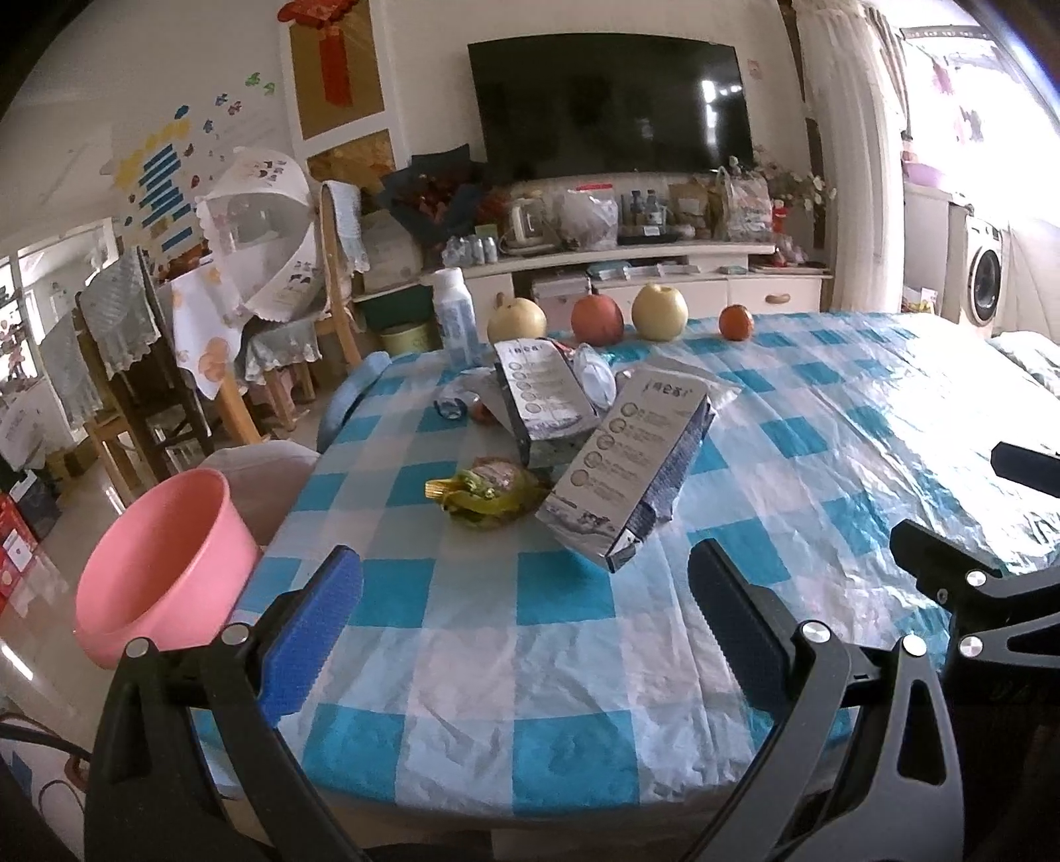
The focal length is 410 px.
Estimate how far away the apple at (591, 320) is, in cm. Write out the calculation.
Real span ≈ 7.1 cm
Opposite edges: (571, 320), (623, 320)
Span in the image = 623 − 571 = 52 px
Distance from the camera = focal length × real span / span in the image = 410 × 7.1 / 52 = 56.0 cm
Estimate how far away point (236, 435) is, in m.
1.197
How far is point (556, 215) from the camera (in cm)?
138.1
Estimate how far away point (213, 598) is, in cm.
21.2
